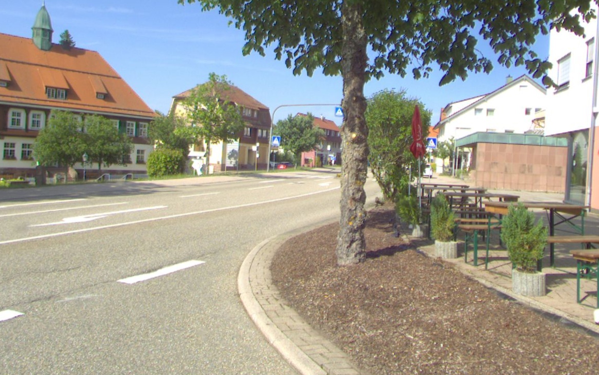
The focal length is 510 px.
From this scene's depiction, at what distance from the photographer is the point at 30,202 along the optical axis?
14747 mm

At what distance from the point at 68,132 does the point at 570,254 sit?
176 feet

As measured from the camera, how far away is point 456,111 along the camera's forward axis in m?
67.6

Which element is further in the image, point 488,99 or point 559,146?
point 488,99

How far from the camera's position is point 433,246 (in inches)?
312

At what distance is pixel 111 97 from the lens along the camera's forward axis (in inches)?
2606

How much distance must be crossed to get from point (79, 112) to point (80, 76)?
587cm

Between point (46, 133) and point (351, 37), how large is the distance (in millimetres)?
51933

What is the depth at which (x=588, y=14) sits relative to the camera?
6528 mm

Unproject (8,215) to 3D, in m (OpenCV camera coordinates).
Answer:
(-6.87, 0.63, 11.73)

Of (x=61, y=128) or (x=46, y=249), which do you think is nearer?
(x=46, y=249)

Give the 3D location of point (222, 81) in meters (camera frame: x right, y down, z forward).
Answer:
(-5.07, -6.66, 32.75)

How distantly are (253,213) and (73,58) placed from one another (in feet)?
203

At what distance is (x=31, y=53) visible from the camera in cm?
6189

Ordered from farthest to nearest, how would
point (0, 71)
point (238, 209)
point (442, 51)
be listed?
point (0, 71) > point (238, 209) > point (442, 51)

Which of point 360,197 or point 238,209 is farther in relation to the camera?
point 238,209

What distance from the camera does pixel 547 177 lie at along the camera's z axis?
3194 centimetres

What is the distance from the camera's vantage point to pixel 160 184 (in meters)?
23.9

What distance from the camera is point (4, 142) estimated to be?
56.2 metres

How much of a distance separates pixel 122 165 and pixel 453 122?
44.1 m

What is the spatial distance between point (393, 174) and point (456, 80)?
30.7 ft

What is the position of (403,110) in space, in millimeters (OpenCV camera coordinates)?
(3211, -2297, 15740)

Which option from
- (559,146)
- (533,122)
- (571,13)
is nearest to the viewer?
(571,13)
